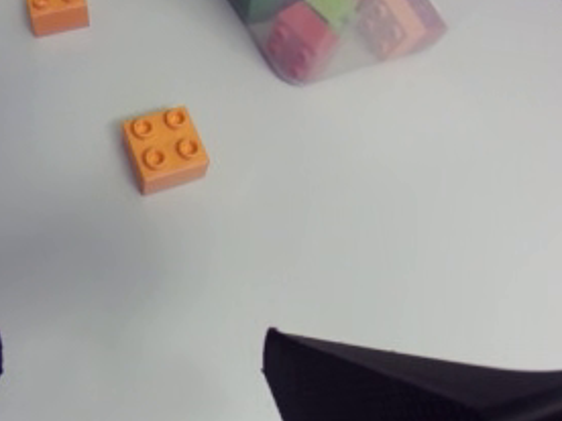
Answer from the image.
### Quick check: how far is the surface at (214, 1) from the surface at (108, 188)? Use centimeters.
14.0

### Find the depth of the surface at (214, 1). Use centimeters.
26.5

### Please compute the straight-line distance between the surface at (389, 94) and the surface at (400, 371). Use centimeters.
23.2

